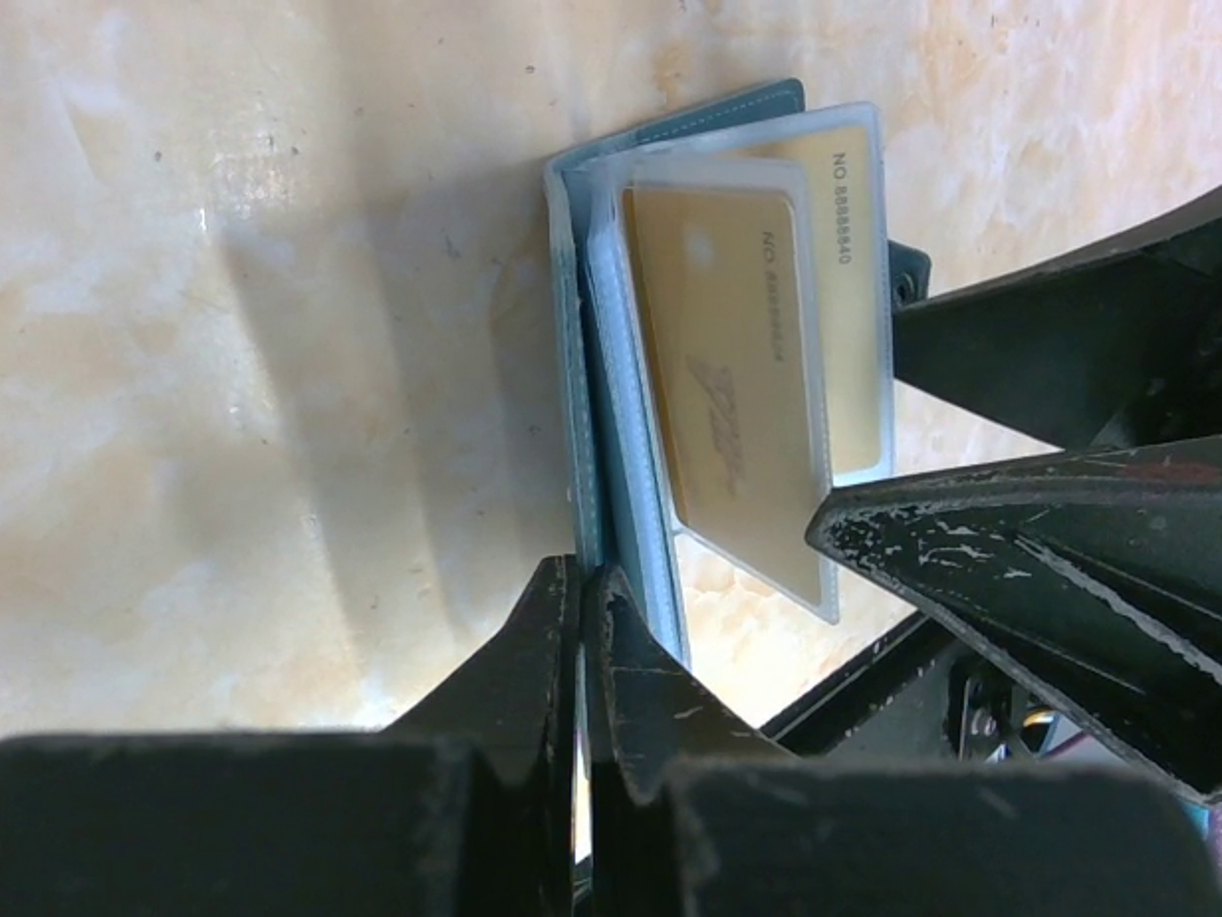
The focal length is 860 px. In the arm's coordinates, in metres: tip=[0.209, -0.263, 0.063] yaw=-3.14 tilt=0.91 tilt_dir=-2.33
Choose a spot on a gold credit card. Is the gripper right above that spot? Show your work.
Gold credit card: pixel (715, 243)
Spot straight below the gripper: (425, 520)
Offset right in the image ~ 0.033 m
Offset up in the image ~ 0.058 m
Image right, in the arm's axes = (cos(yaw), sin(yaw)) = (cos(-3.14), sin(-3.14)) = (-1.000, -0.002)
Image up, in the arm's axes = (-sin(yaw), cos(yaw)) = (0.002, -1.000)
Move = offset right * image right + offset up * image up = 0.033 * (-1.000, -0.002) + 0.058 * (0.002, -1.000) = (-0.033, -0.058) m
Goal = tip + move = (0.209, -0.263) + (-0.033, -0.058) = (0.176, -0.321) m
Length of the move = sqrt((-0.033)**2 + (-0.058)**2) = 0.067 m
Lined up (within 0.02 m)? 0.067 >= 0.02, so no
